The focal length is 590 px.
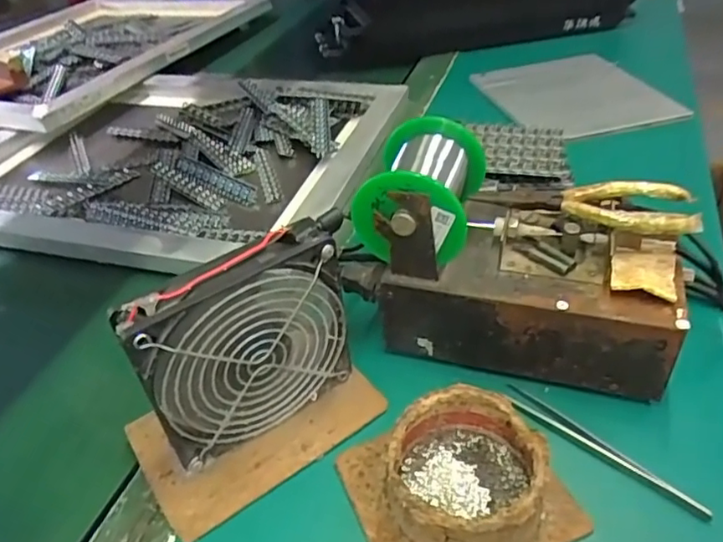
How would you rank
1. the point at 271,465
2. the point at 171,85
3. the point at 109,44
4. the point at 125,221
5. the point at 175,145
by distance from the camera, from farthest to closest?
the point at 109,44 → the point at 171,85 → the point at 175,145 → the point at 125,221 → the point at 271,465

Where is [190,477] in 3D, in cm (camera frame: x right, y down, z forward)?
(-10.1, 12.2, 35.0)

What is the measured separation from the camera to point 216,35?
1.109 metres

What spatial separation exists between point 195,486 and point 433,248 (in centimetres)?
19.9

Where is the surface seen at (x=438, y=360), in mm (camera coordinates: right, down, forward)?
(52, 61, 405)

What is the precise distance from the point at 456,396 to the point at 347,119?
1.503ft

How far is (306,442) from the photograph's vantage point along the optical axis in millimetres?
363

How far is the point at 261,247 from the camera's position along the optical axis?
315 millimetres

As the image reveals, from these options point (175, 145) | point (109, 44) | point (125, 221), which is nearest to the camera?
point (125, 221)

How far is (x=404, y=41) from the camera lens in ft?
2.609

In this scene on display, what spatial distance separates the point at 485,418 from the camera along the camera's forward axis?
349 mm

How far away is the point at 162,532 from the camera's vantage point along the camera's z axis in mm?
329

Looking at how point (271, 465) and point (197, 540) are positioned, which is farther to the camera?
point (271, 465)

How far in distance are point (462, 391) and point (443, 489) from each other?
0.054 metres

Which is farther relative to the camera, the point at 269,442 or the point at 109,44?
the point at 109,44

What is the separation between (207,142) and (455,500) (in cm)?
50.2

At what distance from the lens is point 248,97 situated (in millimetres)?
730

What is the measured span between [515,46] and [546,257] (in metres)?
0.577

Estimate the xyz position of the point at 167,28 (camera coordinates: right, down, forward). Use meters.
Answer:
(-0.362, -0.452, 1.103)

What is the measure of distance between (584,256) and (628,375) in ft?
0.255

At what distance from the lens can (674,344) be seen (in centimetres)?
33.2

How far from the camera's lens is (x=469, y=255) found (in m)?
0.385

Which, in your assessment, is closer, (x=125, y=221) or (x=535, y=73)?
(x=125, y=221)
